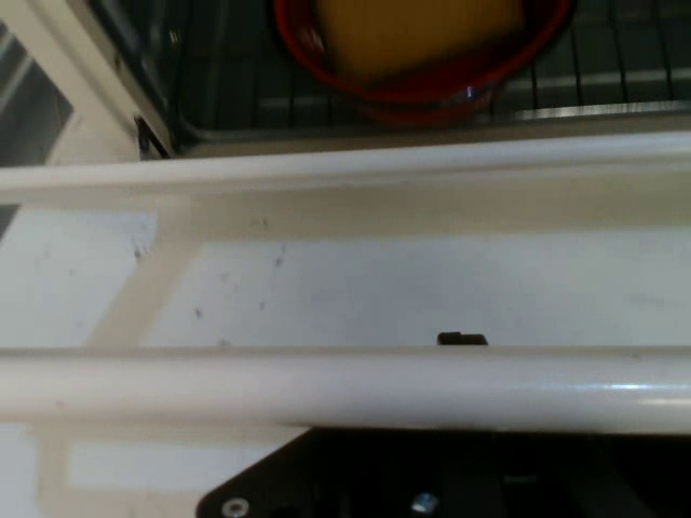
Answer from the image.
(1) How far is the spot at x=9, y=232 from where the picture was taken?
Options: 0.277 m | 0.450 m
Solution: 0.450 m
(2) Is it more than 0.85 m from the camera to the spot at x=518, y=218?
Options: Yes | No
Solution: No
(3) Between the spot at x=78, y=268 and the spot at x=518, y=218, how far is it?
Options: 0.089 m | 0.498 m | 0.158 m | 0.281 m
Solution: 0.281 m
